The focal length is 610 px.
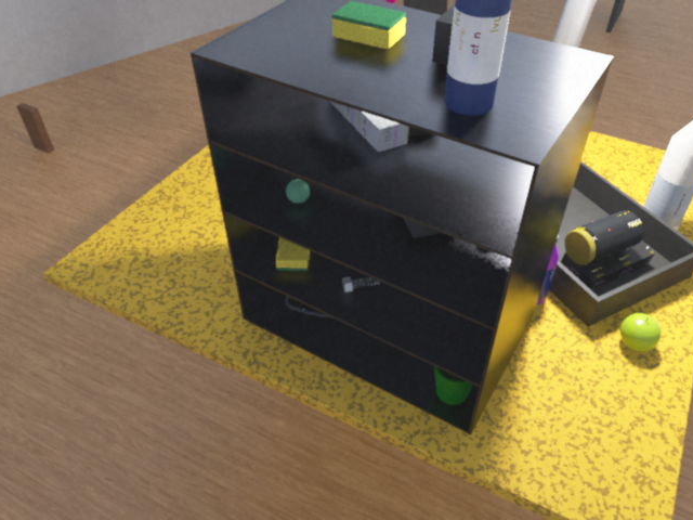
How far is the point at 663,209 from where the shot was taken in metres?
1.314

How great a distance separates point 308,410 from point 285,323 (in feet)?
2.594

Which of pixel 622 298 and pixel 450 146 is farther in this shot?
pixel 622 298

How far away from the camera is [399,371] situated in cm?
111.2

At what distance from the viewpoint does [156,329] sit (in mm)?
1213

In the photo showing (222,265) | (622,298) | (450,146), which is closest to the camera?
(450,146)

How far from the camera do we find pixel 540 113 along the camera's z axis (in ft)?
2.337

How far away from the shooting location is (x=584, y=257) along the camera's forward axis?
1203 mm

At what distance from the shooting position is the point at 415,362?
1.125 metres

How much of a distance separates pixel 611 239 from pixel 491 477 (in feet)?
1.778

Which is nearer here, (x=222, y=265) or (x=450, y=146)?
(x=450, y=146)

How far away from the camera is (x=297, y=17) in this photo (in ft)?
2.997

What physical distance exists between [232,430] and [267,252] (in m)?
0.916

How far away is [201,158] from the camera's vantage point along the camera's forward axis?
1.617 m

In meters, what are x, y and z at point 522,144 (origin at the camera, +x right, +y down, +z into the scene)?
(0.195, -0.128, 0.664)

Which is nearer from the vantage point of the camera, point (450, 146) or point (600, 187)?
point (450, 146)

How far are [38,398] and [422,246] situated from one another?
1.557 m

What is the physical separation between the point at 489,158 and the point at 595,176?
2.204ft

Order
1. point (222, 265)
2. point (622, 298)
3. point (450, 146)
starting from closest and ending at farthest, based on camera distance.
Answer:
point (450, 146) < point (622, 298) < point (222, 265)

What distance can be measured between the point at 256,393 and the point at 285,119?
3.939ft

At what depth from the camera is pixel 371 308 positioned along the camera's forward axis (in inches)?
40.99

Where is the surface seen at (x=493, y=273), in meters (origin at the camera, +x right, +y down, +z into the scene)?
(0.221, 0.020, 0.906)

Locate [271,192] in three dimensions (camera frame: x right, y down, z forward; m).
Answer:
(-0.130, -0.117, 1.054)
